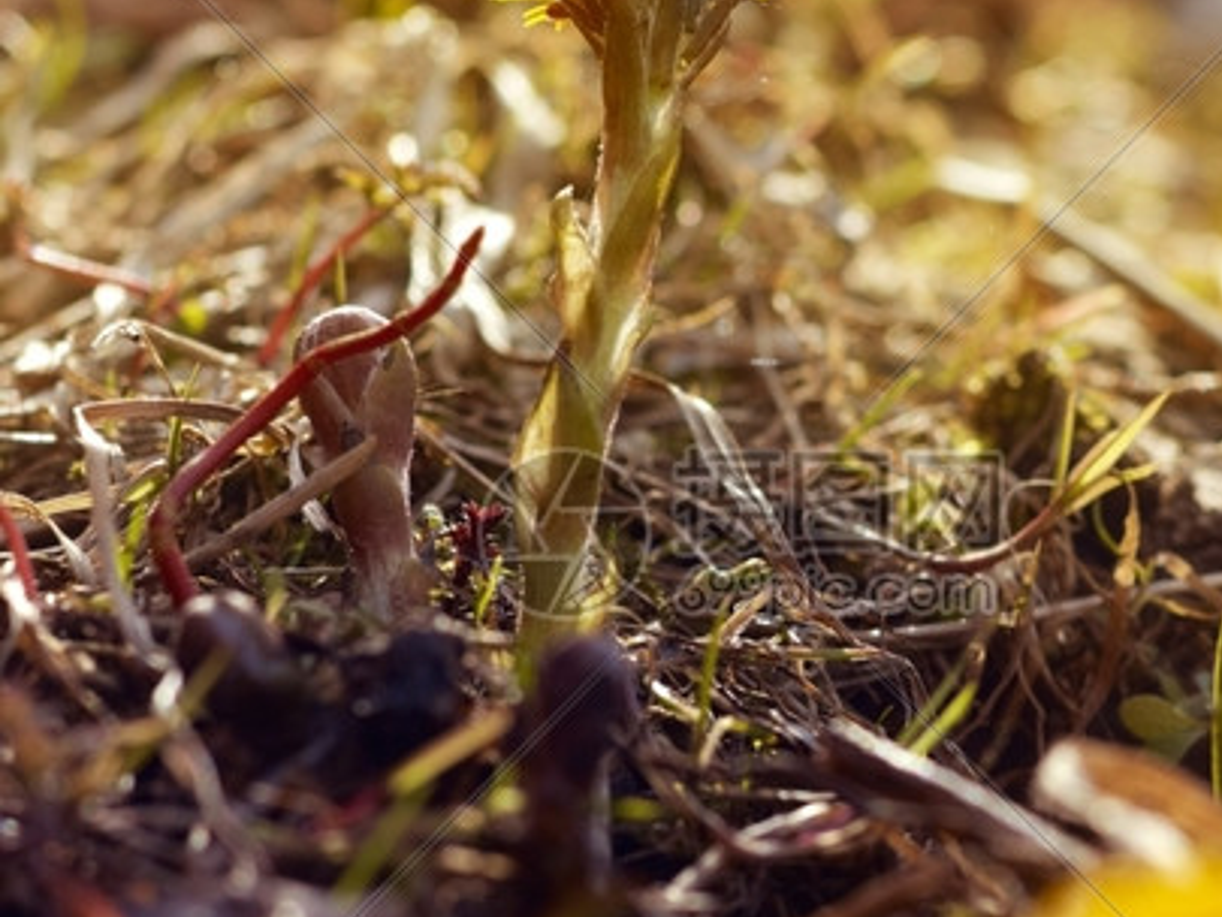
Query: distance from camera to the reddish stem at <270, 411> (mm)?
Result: That's 214mm.
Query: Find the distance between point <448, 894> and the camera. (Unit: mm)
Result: It's about 183mm away.
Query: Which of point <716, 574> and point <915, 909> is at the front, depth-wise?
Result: Point <915, 909>, I think.
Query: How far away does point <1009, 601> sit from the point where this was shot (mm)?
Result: Somewhere near 242mm.
